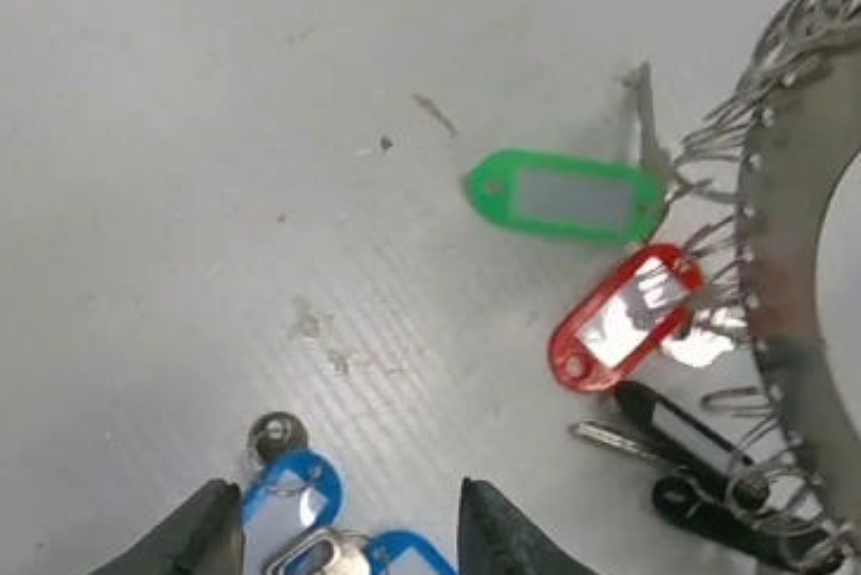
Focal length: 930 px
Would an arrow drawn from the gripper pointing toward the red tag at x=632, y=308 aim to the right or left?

right

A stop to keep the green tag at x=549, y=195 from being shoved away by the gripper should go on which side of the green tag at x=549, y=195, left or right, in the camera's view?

right

